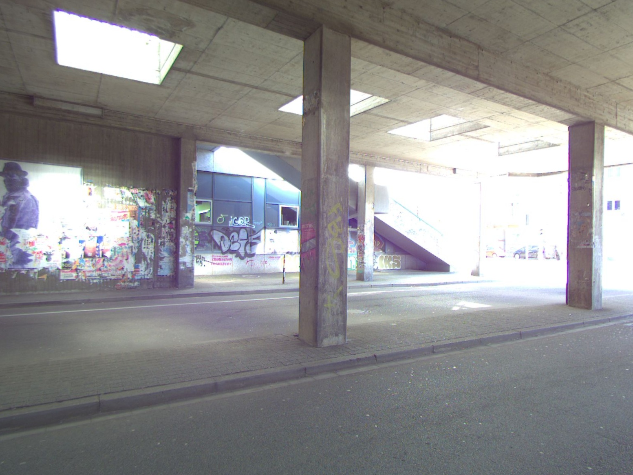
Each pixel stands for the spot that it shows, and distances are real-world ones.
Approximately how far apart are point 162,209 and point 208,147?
4.93m

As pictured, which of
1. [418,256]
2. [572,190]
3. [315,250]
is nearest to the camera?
[315,250]

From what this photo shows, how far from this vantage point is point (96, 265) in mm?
11284

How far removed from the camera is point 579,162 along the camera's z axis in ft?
29.8

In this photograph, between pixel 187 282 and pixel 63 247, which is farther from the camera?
pixel 187 282

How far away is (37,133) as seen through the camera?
1055 cm

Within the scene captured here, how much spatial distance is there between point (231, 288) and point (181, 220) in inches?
99.2

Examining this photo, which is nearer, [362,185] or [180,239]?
[180,239]

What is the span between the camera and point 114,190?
453 inches

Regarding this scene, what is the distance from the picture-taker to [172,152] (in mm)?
12339

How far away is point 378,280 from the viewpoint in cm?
1503

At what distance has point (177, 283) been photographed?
40.0 ft

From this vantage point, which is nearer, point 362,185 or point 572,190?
point 572,190

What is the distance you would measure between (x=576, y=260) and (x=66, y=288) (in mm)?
12825

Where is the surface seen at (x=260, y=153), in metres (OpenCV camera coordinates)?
(-2.10, -3.06, 15.16)

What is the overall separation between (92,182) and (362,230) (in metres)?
9.40

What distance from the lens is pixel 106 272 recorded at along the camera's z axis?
11.3 metres

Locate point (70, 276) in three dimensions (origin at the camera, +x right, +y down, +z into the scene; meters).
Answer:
(-6.68, 1.02, 10.92)

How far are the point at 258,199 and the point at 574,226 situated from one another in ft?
39.3

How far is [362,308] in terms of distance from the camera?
28.9 ft

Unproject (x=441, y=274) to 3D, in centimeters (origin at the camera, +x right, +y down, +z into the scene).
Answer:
(561, 161, 1802)

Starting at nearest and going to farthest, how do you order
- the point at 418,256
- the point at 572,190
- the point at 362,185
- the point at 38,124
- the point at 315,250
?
the point at 315,250 → the point at 572,190 → the point at 38,124 → the point at 362,185 → the point at 418,256

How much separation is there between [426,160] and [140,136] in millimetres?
11440
